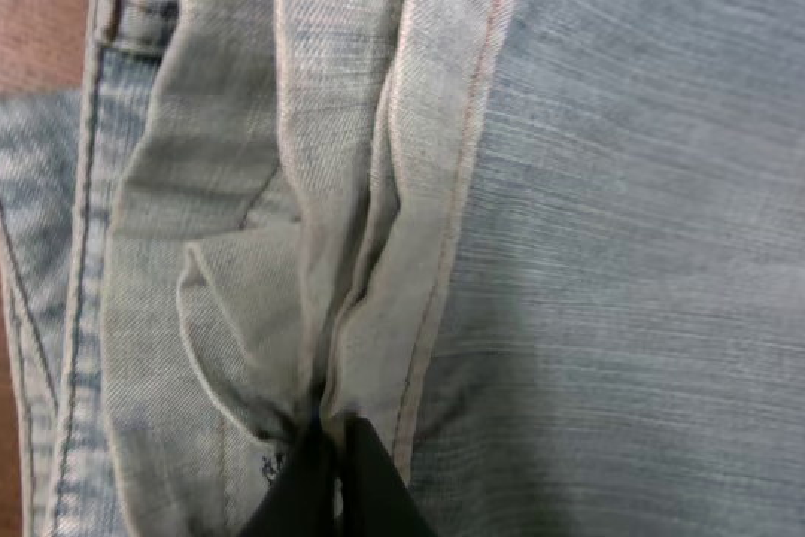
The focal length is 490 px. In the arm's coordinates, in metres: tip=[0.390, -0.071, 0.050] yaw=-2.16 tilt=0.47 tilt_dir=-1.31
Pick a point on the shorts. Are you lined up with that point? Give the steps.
Shorts: pixel (611, 224)
Going straight down, the gripper lands at: (313, 405)
Offset right in the image ≈ 0.097 m
Offset up in the image ≈ 0.042 m
Image right, in the arm's axes = (cos(yaw), sin(yaw)) = (cos(-2.16), sin(-2.16)) = (-0.556, -0.831)
Image up, in the arm's axes = (-sin(yaw), cos(yaw)) = (0.831, -0.556)
Move = offset right × image right + offset up × image up = 0.097 × (-0.556, -0.831) + 0.042 × (0.831, -0.556) = (-0.019, -0.104) m
Target = tip + move = (0.390, -0.071) + (-0.019, -0.104) = (0.371, -0.175) m
Length of the move = √((-0.019)² + (-0.104)²) = 0.106 m
Lined up (within 0.02 m)? 0.106 ≥ 0.02, so no
